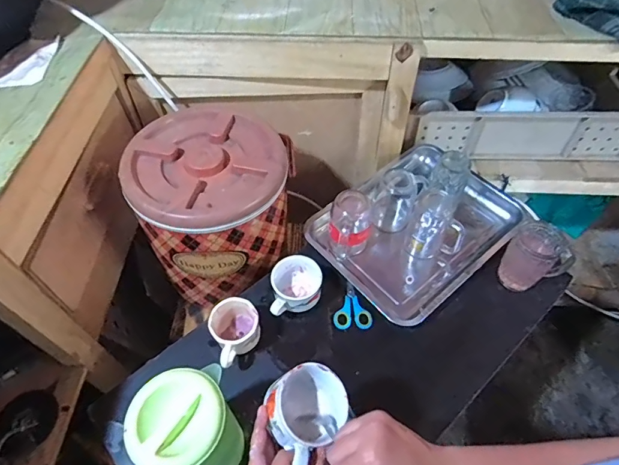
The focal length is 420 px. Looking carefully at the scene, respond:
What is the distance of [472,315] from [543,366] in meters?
0.835

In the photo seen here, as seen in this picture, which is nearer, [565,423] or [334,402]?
[334,402]

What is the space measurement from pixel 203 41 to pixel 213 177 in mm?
268

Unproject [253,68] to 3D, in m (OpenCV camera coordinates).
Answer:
(-0.107, -0.313, 0.794)

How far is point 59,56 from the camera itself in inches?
28.13

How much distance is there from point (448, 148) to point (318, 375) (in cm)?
71.5

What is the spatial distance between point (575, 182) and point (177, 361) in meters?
0.969

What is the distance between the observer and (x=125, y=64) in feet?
2.652

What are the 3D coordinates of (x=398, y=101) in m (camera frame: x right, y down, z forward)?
(0.175, -0.256, 0.817)

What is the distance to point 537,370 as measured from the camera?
1.389 meters

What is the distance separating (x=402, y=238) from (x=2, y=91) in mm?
743

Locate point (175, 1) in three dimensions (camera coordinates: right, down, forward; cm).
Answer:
(-26.6, -45.8, 82.6)

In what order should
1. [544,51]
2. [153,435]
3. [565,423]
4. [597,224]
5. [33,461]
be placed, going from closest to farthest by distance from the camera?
[153,435] → [33,461] → [544,51] → [565,423] → [597,224]

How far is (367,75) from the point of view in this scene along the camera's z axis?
798 millimetres

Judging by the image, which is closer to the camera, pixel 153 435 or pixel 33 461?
pixel 153 435

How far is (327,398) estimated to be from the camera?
0.475 meters

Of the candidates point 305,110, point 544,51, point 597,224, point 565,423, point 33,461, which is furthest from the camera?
point 597,224

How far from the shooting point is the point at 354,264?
806 millimetres

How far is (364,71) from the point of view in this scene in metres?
0.787

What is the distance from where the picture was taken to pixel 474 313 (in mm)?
765

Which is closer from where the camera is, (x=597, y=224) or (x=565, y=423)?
(x=565, y=423)

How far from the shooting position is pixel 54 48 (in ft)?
2.388

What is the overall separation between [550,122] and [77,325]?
1036 millimetres
